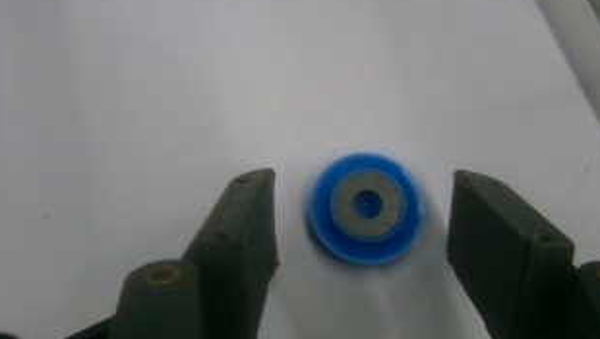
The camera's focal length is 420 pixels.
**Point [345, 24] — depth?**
around 13.3cm

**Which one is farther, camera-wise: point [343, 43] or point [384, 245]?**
point [343, 43]

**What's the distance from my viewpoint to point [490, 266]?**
around 7.5cm

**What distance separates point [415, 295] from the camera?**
around 10.8cm

